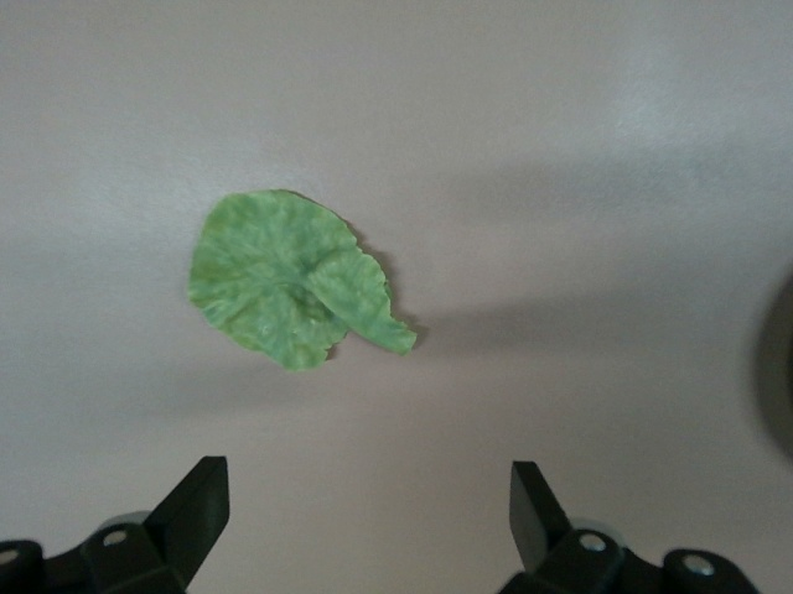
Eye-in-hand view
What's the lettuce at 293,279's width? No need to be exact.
101 millimeters
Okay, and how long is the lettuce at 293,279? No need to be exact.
149 millimeters
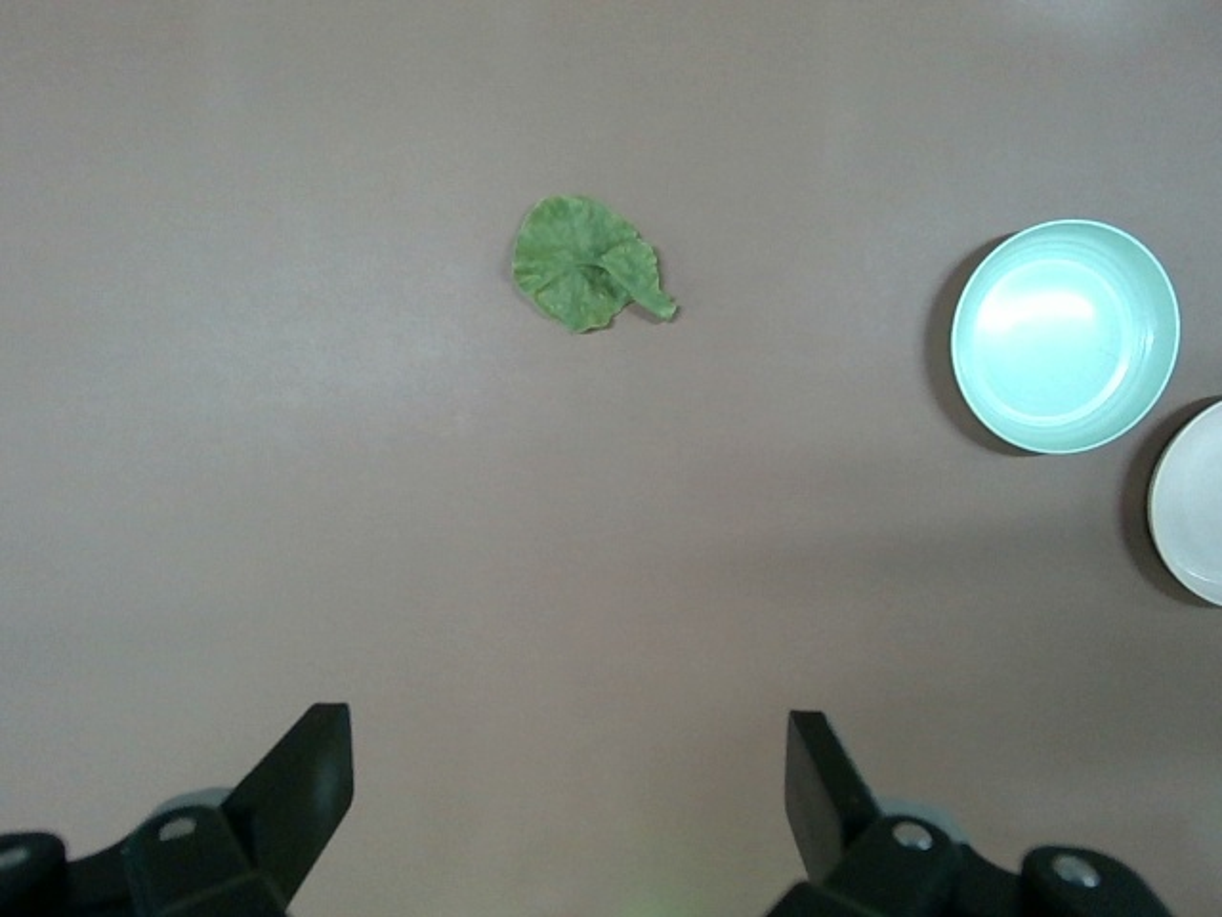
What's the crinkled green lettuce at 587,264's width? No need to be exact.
123 millimeters
